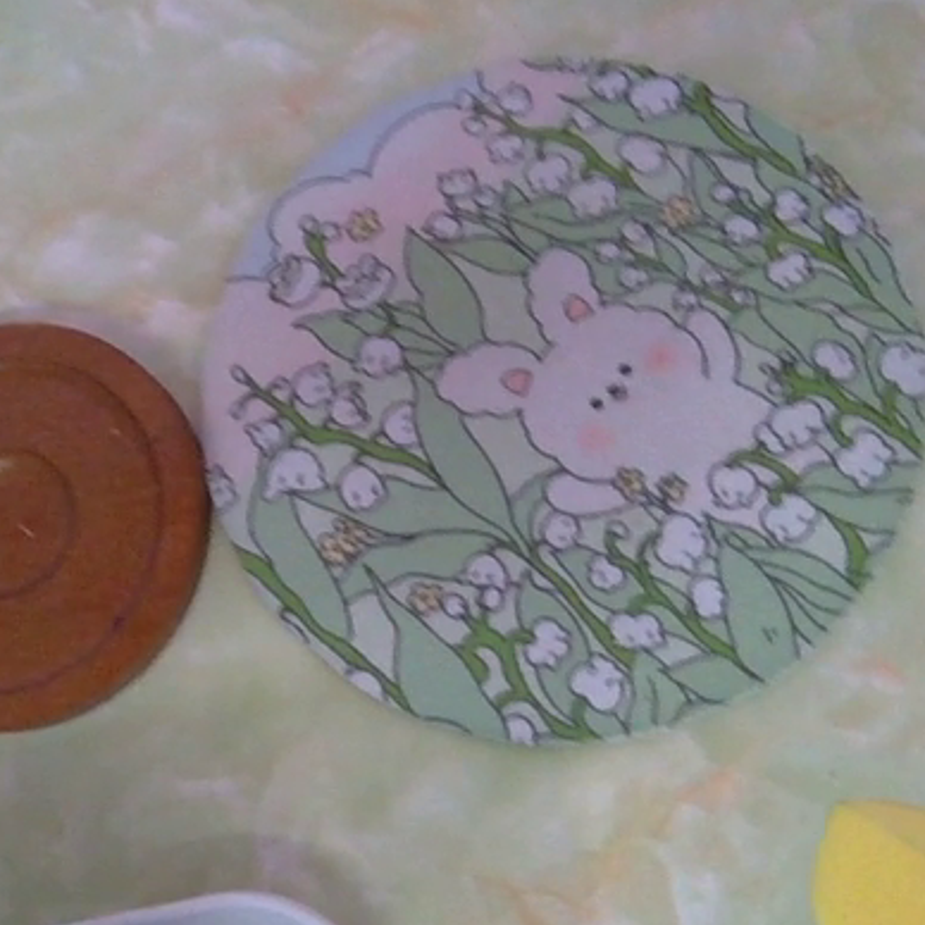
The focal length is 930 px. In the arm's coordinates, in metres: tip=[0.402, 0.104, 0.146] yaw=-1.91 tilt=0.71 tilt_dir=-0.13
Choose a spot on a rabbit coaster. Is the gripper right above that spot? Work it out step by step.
Rabbit coaster: pixel (568, 396)
Going straight down, the gripper lands at: (449, 785)
Error right in the picture ≈ 0.034 m
Error up in the picture ≈ 0.093 m
Picture right, in the arm's axes = (cos(yaw), sin(yaw)) = (cos(-1.91), sin(-1.91)) = (-0.333, -0.943)
Picture up, in the arm's axes = (-sin(yaw), cos(yaw)) = (0.943, -0.333)
Move = error right × picture right + error up × picture up = 0.034 × (-0.333, -0.943) + 0.093 × (0.943, -0.333) = (0.076, -0.063) m
Target = tip + move = (0.402, 0.104) + (0.076, -0.063) = (0.478, 0.041) m
Distance to move = √(0.076² + (-0.063)²) = 0.099 m
Lined up (within 0.02 m)? 0.099 ≥ 0.02, so no
